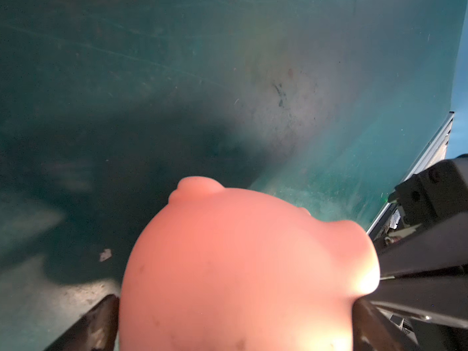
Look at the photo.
Relative to the jaws and in their own frame, the peach piggy bank is 0 inches right, 1 inch up and 1 inch back.
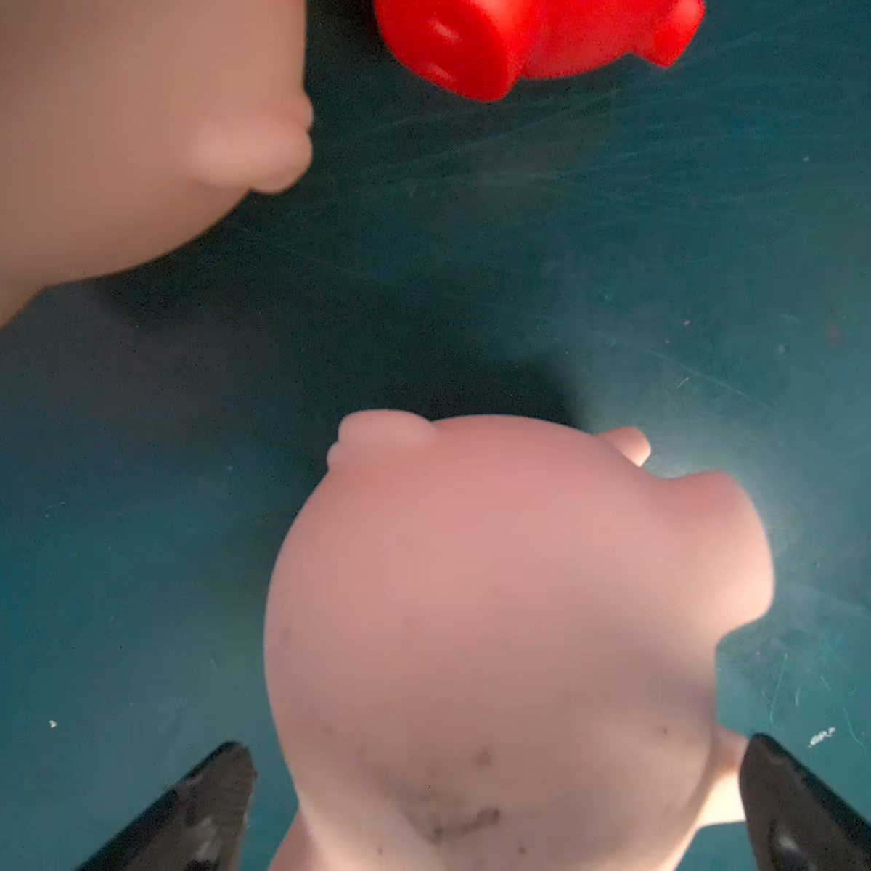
Relative to the jaws and in their own frame, the red piggy bank at x=468, y=43 is 0 inches left, 4 inches up and 2 inches forward.
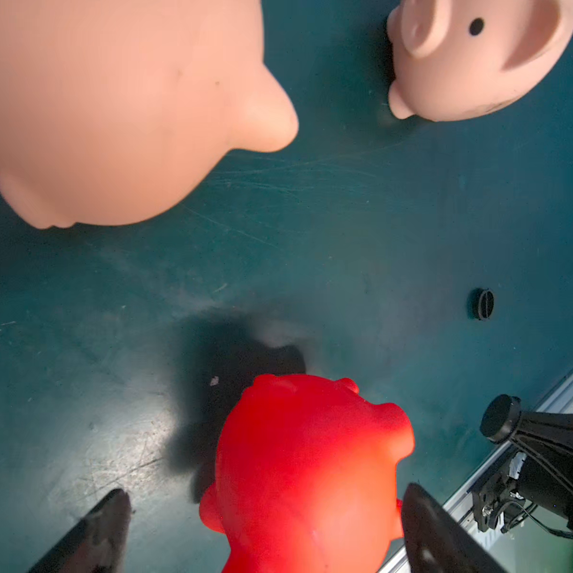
Relative to the jaws and in their own frame, the red piggy bank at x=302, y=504 is 1 inch right, 2 inches down and 1 inch forward.
